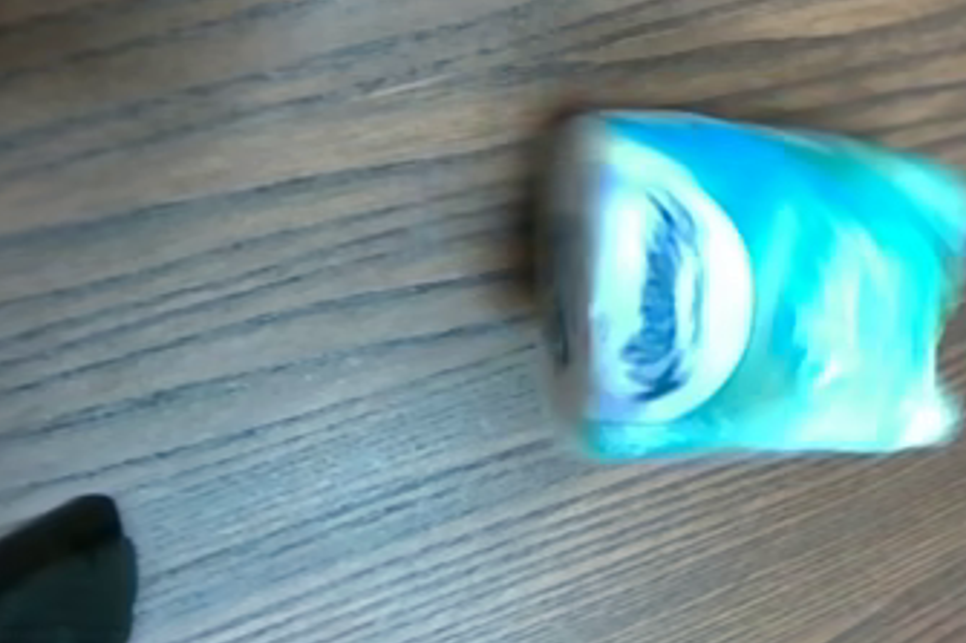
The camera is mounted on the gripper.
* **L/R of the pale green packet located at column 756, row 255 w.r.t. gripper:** right
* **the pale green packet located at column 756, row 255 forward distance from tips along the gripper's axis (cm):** 6
